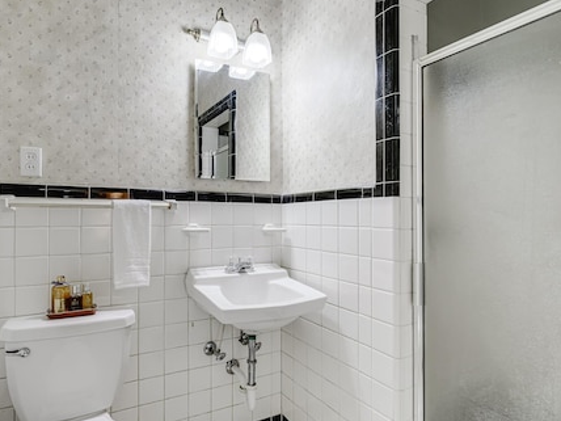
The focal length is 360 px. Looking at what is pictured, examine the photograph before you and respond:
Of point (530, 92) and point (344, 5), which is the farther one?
point (344, 5)

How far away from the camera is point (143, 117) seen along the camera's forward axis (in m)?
1.64

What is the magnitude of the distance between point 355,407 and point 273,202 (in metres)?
1.05

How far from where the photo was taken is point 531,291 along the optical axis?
1111mm

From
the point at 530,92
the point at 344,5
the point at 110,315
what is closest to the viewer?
the point at 530,92

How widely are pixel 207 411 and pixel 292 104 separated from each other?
1.63 meters

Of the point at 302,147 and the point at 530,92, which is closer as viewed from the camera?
the point at 530,92

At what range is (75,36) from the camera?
4.94 ft

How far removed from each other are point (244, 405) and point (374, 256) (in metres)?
1.08

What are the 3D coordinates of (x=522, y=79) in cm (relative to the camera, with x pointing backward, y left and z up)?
(-116, -70, 38)

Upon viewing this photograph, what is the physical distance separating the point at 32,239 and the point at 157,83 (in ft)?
2.89

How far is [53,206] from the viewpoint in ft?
4.59

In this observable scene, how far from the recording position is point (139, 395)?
5.14 ft

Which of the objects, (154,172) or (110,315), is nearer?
(110,315)

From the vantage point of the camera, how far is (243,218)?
6.18 feet

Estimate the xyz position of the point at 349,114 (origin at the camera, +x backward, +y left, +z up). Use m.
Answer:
(-1.59, -0.28, 0.40)

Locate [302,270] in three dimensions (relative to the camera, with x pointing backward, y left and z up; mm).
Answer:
(-1849, -104, -309)

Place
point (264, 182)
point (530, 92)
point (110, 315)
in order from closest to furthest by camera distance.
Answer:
point (530, 92)
point (110, 315)
point (264, 182)

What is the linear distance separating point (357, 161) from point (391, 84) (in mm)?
311

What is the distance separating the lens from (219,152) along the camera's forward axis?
5.91 ft

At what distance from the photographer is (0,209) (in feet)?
4.37

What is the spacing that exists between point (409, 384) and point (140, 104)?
1.62m

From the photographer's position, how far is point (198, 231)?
66.6 inches
